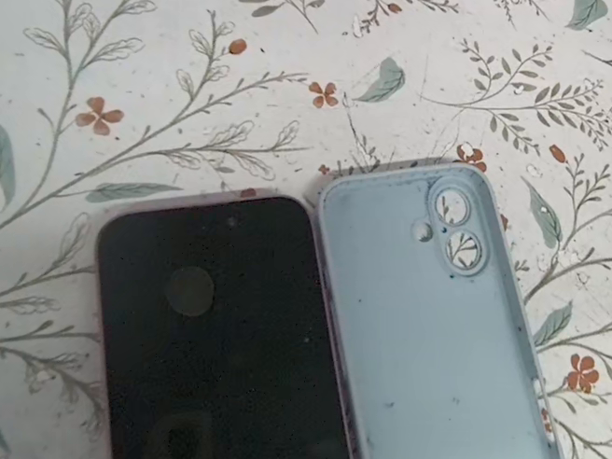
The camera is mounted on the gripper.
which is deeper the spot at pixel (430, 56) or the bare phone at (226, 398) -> spot at pixel (430, 56)
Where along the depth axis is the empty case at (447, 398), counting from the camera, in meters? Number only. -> 0.24
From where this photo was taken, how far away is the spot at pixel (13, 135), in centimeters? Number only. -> 24
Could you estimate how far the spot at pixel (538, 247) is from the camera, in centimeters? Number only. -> 26
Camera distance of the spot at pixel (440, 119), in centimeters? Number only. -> 27
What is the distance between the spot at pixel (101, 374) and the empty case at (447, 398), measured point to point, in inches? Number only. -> 5
